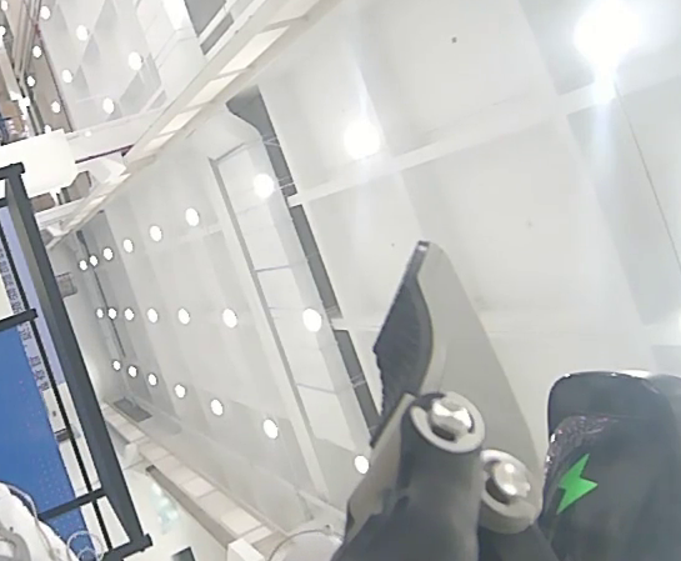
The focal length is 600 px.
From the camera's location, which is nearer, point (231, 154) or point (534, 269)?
point (534, 269)

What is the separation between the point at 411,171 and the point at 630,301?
1.85 m

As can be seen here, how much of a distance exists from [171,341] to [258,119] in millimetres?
2853

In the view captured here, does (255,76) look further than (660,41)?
Yes

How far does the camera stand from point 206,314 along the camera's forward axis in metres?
6.99

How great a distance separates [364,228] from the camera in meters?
6.05

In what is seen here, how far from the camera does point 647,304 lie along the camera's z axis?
5135 mm

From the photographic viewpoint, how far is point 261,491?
710.9 centimetres

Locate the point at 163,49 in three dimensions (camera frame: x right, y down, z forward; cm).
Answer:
(-173.4, -240.6, 590.2)

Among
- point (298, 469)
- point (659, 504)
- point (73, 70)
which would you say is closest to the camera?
point (659, 504)

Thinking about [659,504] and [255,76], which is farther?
[255,76]

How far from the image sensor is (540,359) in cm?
546.8

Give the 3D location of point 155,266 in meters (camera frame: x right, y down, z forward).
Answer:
(-2.157, -0.139, 7.102)

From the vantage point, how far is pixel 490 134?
529.3 centimetres

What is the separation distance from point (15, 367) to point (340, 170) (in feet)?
12.46

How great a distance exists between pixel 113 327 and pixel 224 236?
1.74 metres

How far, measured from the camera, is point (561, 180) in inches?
203.58

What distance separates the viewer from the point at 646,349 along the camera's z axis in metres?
5.18

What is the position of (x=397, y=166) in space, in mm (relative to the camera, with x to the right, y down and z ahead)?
(499, -1009, 5711)

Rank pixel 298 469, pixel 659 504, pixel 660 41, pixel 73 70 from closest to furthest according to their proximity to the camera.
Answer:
pixel 659 504 → pixel 660 41 → pixel 73 70 → pixel 298 469

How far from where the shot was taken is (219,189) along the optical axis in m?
6.62

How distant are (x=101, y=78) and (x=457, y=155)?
365.7 centimetres

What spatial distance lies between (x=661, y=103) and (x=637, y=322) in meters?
1.55
